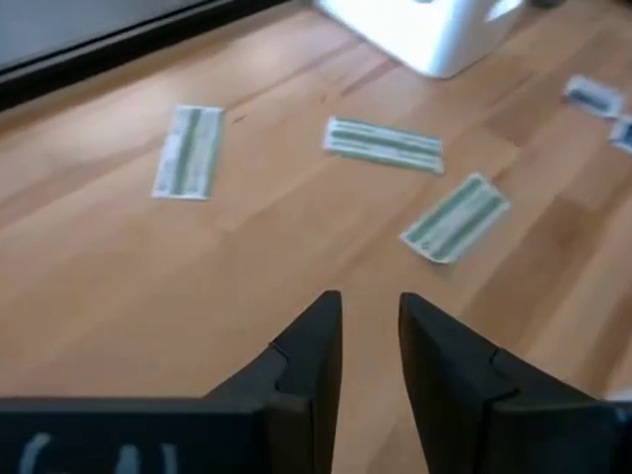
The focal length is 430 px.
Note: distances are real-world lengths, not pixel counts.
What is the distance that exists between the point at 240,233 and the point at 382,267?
0.296 ft

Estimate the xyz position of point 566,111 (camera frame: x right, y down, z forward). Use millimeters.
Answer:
(230, -116, 378)

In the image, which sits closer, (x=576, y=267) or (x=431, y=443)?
(x=431, y=443)

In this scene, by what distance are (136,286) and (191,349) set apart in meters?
0.050

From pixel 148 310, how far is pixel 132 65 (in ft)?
0.720

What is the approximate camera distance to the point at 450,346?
0.074m

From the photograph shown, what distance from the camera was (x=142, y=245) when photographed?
0.835 feet

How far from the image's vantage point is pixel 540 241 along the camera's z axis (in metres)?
0.286

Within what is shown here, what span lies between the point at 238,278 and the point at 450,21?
0.860 ft

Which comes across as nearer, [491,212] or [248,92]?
[491,212]

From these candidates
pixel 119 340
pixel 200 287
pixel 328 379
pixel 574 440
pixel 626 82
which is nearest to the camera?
pixel 574 440

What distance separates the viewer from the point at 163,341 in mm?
223

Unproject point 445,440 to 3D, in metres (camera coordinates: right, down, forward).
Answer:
(0.023, 0.036, 0.073)

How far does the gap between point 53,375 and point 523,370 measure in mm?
218

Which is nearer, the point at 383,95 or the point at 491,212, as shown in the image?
the point at 491,212

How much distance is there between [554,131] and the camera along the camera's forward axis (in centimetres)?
36.0

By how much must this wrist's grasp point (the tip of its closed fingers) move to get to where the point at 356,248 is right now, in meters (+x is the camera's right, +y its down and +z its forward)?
(0.010, -0.013, 0.160)

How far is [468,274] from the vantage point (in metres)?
0.265

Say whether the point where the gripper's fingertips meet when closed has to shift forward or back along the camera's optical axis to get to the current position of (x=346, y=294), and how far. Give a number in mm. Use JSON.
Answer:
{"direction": "forward", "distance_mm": 141}

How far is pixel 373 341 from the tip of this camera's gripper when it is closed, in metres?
0.132

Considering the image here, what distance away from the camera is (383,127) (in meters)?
0.338

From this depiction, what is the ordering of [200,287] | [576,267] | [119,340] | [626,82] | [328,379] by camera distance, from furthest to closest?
[626,82], [576,267], [200,287], [119,340], [328,379]

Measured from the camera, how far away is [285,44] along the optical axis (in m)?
0.390

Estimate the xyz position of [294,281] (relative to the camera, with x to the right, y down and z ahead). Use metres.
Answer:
(-0.013, 0.026, 0.251)

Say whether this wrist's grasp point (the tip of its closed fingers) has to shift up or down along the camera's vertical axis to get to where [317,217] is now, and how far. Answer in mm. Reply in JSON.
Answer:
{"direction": "up", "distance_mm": 32}

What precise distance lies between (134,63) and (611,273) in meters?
0.390

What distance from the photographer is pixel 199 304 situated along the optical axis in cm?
23.7
